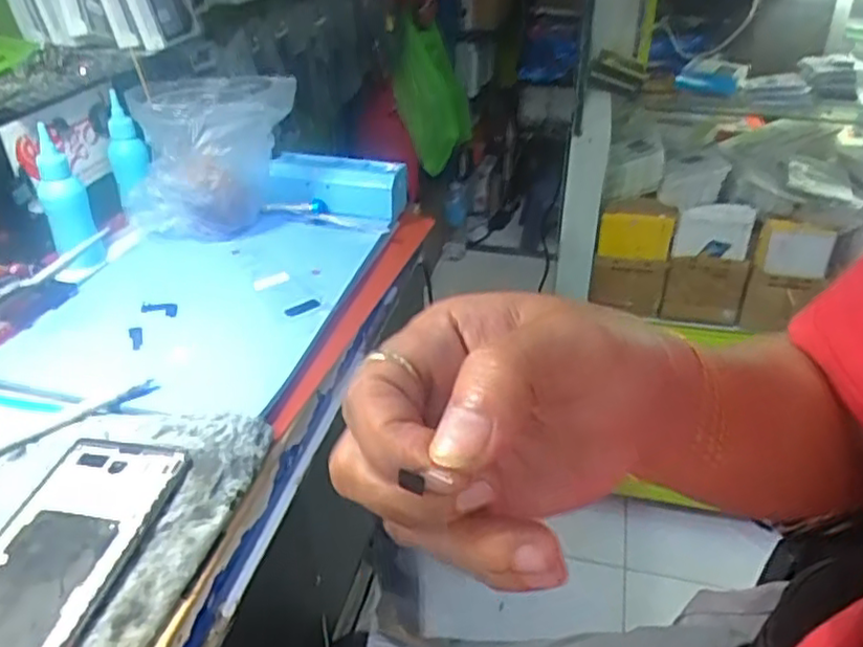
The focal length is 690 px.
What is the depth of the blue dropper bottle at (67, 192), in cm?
56.4
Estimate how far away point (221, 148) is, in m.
0.563
